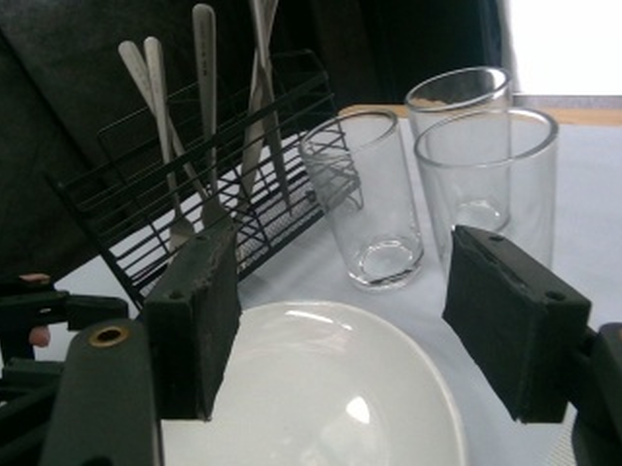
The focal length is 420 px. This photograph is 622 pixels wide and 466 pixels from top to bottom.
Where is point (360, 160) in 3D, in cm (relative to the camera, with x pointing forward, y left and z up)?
(23.5, -2.7, 4.0)

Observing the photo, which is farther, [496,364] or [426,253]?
[426,253]

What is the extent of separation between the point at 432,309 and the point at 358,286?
0.187ft

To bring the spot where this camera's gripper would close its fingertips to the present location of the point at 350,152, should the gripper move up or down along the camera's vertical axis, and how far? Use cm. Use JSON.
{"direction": "up", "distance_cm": 5.2}

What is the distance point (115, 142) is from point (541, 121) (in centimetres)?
112.9

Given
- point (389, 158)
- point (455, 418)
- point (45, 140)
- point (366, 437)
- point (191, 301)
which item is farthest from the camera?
point (45, 140)

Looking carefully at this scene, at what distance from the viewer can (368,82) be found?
1.548 meters

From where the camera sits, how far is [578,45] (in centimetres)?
155.6

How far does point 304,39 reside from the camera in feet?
4.622

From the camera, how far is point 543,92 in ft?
5.714

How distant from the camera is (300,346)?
26.6cm

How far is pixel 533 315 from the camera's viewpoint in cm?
7.1

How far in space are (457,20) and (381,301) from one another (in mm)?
1309

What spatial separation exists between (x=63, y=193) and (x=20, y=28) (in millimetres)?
958

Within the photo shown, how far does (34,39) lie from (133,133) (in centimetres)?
29.5

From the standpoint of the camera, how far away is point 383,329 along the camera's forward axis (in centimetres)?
23.6

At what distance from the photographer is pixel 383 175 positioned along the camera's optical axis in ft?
0.798

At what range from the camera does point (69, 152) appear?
106.6 cm

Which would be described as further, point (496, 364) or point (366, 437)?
point (366, 437)

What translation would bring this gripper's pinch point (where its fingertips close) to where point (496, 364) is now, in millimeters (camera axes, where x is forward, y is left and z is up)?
(-31, -29, -17)

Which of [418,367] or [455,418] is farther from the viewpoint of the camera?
[418,367]

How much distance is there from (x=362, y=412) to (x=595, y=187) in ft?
0.785

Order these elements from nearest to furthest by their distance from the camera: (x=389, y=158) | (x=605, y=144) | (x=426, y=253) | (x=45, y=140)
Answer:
(x=389, y=158) < (x=426, y=253) < (x=605, y=144) < (x=45, y=140)

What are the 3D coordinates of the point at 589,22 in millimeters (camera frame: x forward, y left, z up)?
(1488, -984, 744)

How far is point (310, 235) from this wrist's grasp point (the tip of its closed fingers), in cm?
26.7

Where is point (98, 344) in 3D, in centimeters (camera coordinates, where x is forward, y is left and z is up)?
(6.4, 3.2, -1.7)

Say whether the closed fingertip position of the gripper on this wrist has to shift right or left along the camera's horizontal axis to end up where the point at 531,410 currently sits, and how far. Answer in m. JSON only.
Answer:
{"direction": "right", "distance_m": 0.032}
